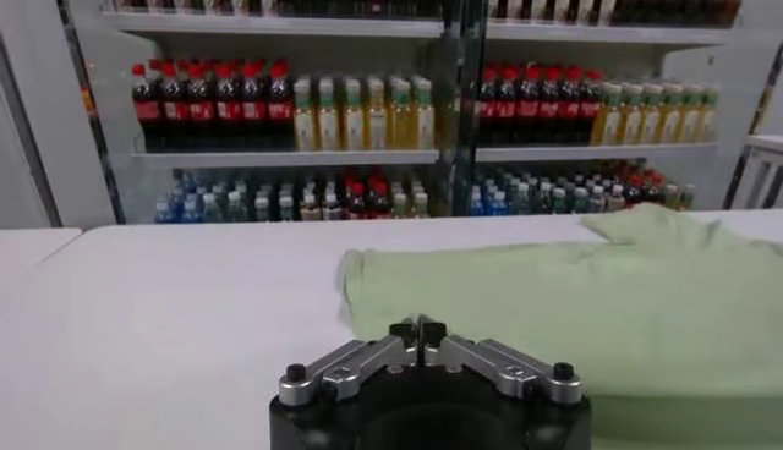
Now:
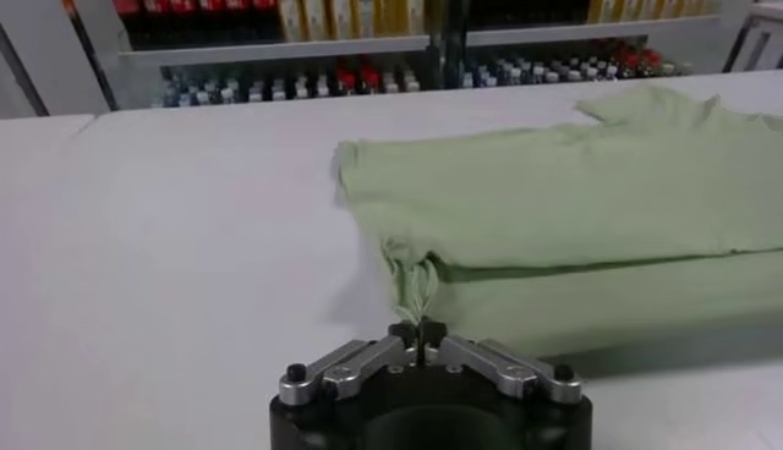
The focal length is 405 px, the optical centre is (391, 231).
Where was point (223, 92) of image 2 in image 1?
[230, 194]
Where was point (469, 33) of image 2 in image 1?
[478, 149]
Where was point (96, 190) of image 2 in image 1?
[52, 328]
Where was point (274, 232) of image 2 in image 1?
[262, 407]
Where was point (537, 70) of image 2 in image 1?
[544, 185]
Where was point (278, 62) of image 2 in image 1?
[288, 169]
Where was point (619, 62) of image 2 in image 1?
[623, 181]
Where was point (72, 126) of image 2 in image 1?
[53, 239]
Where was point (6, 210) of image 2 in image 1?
out of view
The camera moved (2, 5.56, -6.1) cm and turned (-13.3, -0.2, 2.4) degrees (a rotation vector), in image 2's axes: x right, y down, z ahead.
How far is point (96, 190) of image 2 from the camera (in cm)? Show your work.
Match in image 1: (52, 328)
Lens distortion: small
Corrected for the turn = (52, 328) rotated by (13.3, 0.2, -2.4) degrees = (67, 246)
Disparity in y = 246 - 190 = 56 px
Pixels from centre = 246 - 231 = 15 px
Depth = (focal length * move down - pixels from centre * move ahead) / disparity = (405 * 5.56 - 15 * (-6.1)) / 56 = (2251.8 - (-91.5)) / 56 = 2343.3 / 56 = 41.8 cm
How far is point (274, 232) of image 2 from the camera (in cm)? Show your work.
Match in image 1: (262, 407)
Lens distortion: small
Corrected for the turn = (262, 407) rotated by (13.3, 0.2, -2.4) degrees = (278, 308)
Disparity in y = 308 - 232 = 76 px
Pixels from centre = 308 - 231 = 77 px
Depth = (focal length * move down - pixels from centre * move ahead) / disparity = (405 * 5.56 - 77 * (-6.1)) / 76 = (2251.8 - (-469.7)) / 76 = 2721.5 / 76 = 35.8 cm
